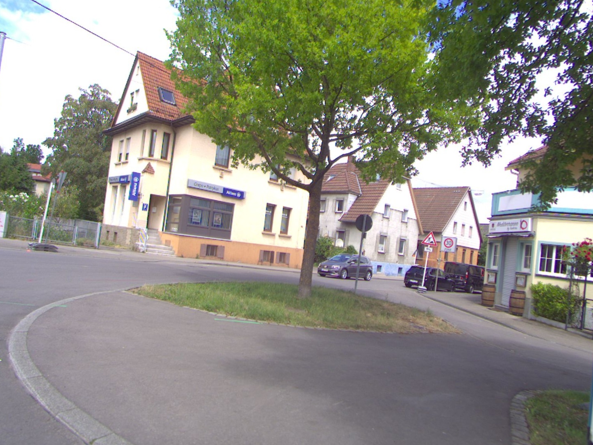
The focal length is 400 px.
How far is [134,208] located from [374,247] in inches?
765

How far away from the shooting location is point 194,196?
23.0 metres

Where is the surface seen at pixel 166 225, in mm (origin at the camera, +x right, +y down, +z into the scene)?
(-7789, 162, 24147)

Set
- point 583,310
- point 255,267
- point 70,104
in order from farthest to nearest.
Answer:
point 70,104 > point 255,267 > point 583,310

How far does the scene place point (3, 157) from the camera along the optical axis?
61.6 meters

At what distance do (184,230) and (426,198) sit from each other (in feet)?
109

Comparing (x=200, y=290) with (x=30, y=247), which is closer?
(x=200, y=290)

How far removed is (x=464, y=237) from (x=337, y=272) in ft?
88.8

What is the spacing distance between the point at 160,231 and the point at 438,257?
29.3m

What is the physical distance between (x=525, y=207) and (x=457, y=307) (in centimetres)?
484

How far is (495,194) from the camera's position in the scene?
1882 centimetres

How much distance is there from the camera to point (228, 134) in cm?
1266

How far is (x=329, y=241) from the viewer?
3511 centimetres

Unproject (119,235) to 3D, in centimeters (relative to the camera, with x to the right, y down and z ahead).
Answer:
(-1101, 77, 2510)

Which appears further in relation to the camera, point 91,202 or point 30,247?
point 91,202

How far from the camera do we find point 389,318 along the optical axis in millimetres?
10787

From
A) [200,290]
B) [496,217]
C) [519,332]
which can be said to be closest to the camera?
[200,290]

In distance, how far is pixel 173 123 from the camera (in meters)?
23.6

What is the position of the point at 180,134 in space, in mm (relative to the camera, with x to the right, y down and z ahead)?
(-6891, -4997, 24009)

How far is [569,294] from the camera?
13.9 meters

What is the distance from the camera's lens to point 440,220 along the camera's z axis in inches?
1701

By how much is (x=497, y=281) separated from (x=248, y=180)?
15.0 metres

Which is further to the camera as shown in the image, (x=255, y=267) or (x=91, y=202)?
(x=91, y=202)
